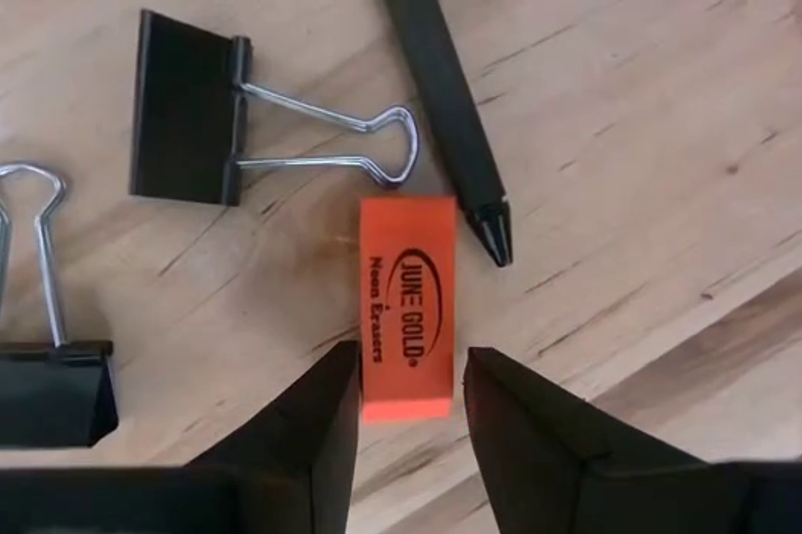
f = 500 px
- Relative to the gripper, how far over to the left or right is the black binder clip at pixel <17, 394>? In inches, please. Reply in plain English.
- Taken left-right from the claw, the black binder clip at pixel <17, 394> is located 3.1in left.
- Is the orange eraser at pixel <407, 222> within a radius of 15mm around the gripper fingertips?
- No
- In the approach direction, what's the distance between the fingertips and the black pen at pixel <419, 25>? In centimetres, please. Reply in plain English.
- The along-axis distance from the fingertips to the black pen at pixel <419, 25> works out to 0.8cm.
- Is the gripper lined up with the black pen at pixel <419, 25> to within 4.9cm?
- No
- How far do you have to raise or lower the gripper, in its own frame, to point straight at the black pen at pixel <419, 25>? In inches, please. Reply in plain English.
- For the arm to point straight at the black pen at pixel <419, 25>, its up/down shift in the gripper's frame is 2.6in up.
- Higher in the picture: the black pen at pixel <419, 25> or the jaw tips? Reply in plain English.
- In the picture, the black pen at pixel <419, 25> appears higher than the jaw tips.
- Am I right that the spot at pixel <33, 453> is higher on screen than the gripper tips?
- No.
